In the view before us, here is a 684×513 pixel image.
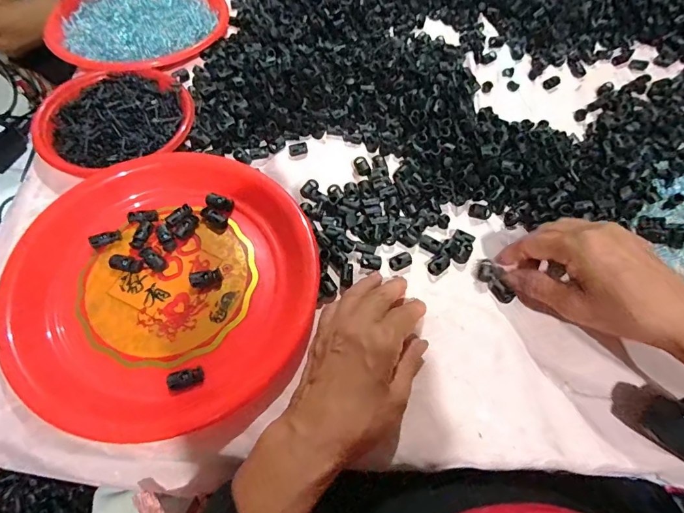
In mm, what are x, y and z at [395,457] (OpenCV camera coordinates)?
(39, 149, 293)

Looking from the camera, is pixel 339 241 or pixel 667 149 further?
pixel 667 149

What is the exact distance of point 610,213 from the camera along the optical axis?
0.41 meters

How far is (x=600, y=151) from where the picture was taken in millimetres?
438

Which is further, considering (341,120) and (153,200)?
(341,120)

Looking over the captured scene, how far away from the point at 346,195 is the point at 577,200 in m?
0.23

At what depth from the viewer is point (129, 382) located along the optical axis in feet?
0.97

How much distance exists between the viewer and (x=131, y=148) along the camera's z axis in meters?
0.40

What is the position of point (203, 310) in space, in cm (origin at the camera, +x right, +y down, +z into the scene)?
(-12.0, 4.7, 33.2)

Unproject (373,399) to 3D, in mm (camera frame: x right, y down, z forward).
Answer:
(20, 94, 260)

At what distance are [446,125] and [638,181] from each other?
0.20 metres

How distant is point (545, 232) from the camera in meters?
0.34

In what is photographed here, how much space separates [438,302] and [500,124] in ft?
0.73

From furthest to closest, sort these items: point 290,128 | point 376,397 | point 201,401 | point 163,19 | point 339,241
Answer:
1. point 163,19
2. point 290,128
3. point 339,241
4. point 201,401
5. point 376,397

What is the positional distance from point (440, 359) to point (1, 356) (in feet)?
1.12

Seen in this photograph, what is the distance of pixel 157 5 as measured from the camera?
488 millimetres

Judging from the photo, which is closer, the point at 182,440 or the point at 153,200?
the point at 182,440

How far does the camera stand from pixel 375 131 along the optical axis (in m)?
0.44

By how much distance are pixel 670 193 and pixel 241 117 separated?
0.44 metres

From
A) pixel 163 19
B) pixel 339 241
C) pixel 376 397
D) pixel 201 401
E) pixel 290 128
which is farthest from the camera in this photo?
pixel 163 19

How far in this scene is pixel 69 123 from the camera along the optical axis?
405 mm

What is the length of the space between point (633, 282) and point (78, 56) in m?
0.59

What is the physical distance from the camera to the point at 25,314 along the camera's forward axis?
0.30 meters
